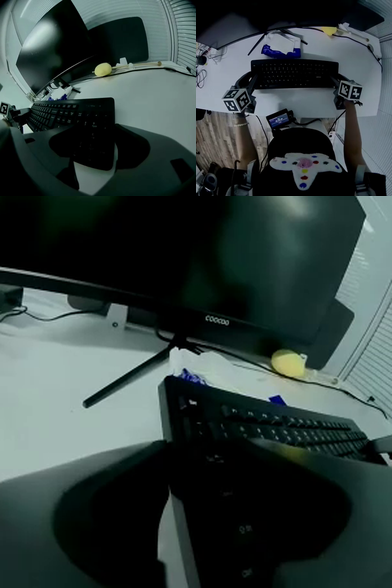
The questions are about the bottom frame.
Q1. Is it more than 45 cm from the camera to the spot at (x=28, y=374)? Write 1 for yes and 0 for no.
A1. 0

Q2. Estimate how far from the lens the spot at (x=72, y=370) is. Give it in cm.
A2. 23.7 cm

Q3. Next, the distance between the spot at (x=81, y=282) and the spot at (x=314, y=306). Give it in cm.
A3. 42.8 cm

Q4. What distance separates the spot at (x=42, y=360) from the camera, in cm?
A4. 22.1 cm

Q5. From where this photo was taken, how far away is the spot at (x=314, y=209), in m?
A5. 0.197 m

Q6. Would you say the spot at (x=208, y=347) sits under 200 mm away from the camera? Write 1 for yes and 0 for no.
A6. 0

